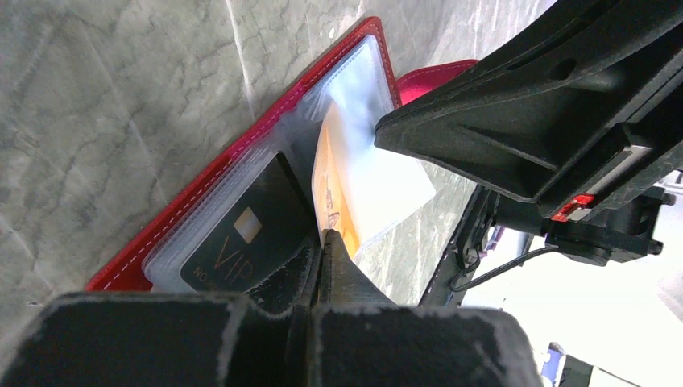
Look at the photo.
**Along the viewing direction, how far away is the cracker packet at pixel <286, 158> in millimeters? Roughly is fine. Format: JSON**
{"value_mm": null}

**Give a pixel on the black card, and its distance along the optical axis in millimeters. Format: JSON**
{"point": [242, 235], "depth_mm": 117}

